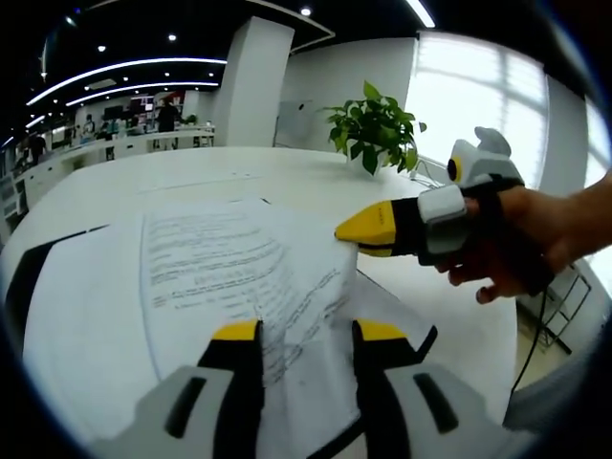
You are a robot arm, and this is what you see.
Camera distance of point <222, 68>?
A) 8.6 feet
B) 13.0 feet
C) 29.4 feet
D) 19.5 feet

B

What's the distance from my viewpoint to point <362, 76>?
A) 6.9 feet
B) 4.2 feet

A

Between point <350, 66> and point <163, 312>, what's closest to the camera?
A) point <350, 66>
B) point <163, 312>

B

